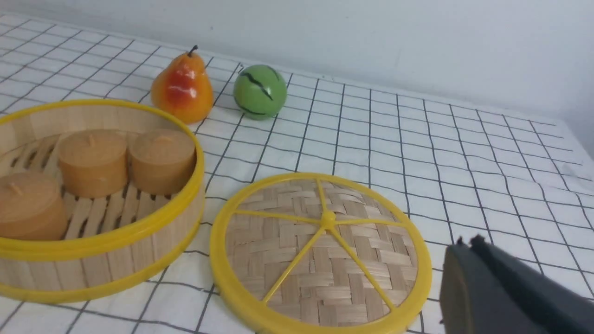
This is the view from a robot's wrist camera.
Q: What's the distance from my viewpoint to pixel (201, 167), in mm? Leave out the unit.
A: 426
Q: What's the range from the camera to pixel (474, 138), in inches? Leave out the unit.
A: 26.4
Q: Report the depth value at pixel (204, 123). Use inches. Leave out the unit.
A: 24.4
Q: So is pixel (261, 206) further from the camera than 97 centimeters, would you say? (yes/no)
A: no
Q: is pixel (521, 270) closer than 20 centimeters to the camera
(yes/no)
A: yes
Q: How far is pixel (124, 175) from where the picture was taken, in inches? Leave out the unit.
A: 16.9
